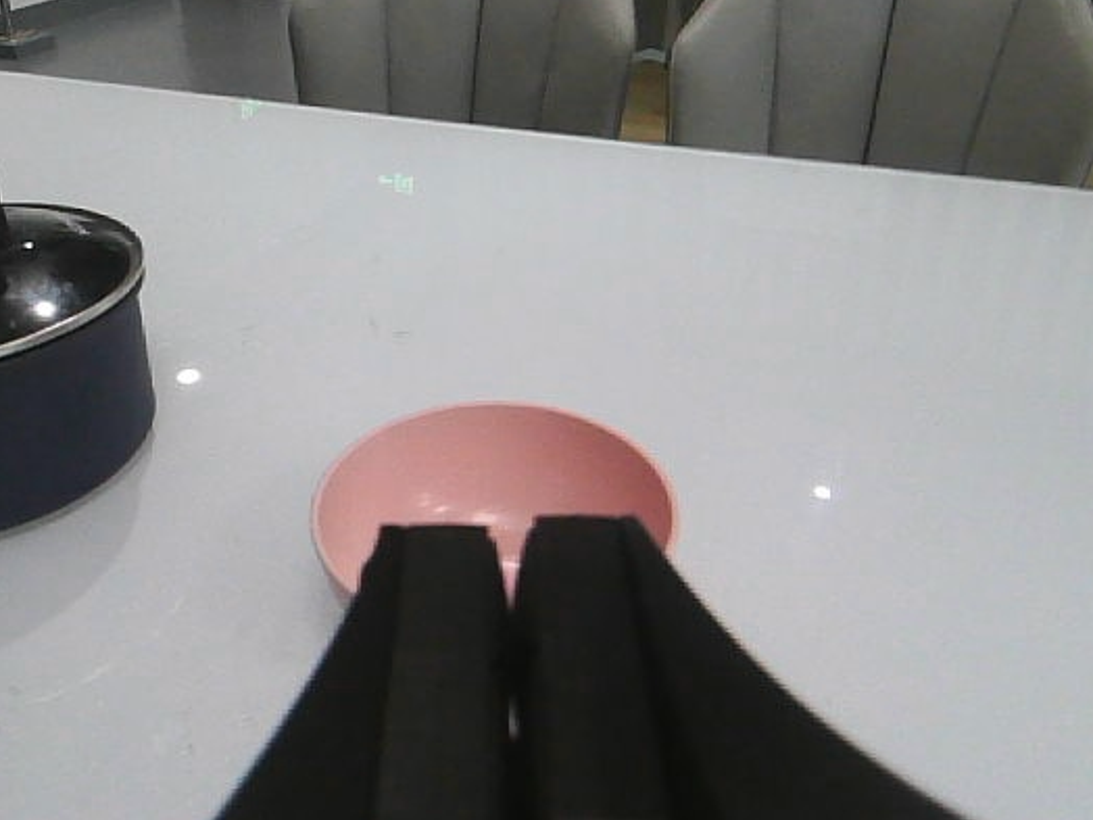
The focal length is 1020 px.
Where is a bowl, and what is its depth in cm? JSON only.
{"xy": [495, 466], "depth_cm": 44.1}
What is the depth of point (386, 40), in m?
1.43
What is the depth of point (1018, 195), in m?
0.81
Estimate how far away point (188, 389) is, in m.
0.56
